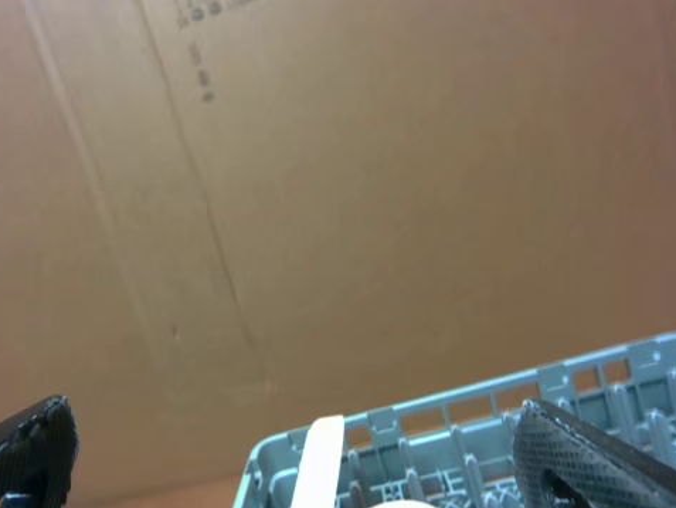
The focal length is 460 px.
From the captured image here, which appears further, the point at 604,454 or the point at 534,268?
the point at 534,268

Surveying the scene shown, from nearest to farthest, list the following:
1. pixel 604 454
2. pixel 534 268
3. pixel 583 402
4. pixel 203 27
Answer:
pixel 604 454
pixel 583 402
pixel 203 27
pixel 534 268

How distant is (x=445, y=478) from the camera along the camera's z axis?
51.2 cm

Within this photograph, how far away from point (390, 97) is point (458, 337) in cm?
32.8

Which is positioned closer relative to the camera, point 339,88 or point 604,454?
point 604,454

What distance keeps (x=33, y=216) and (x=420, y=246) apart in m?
0.543

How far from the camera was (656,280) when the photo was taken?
62.7 cm

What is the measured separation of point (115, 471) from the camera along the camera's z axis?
2.222 feet

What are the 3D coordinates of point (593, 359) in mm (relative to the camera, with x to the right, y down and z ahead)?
(264, 110, 506)

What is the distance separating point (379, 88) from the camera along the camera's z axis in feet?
1.930

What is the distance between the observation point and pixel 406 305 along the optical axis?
2.077ft

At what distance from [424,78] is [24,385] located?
723 millimetres

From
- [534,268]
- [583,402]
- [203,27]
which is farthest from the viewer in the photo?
[534,268]

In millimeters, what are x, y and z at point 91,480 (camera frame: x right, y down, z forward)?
(-385, 353, 681)

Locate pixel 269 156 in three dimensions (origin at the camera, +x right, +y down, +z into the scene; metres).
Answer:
(-0.091, -0.128, 0.602)

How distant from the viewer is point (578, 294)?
0.630m

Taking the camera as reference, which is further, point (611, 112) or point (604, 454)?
point (611, 112)

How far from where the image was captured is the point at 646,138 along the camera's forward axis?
601mm

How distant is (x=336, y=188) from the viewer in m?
0.608

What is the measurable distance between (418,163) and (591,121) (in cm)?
21.5

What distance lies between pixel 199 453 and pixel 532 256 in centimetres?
54.7

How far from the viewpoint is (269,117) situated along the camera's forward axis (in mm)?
594

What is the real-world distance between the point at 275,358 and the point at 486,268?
0.311 metres
